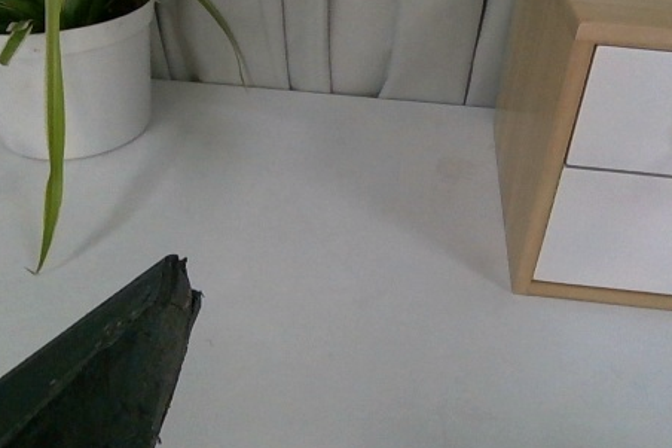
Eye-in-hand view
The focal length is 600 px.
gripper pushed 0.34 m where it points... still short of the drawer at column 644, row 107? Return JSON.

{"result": false}

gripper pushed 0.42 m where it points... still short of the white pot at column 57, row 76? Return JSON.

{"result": false}

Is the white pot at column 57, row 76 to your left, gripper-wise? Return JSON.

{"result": true}

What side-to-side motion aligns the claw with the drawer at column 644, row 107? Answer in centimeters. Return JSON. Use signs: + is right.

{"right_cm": 14.6}

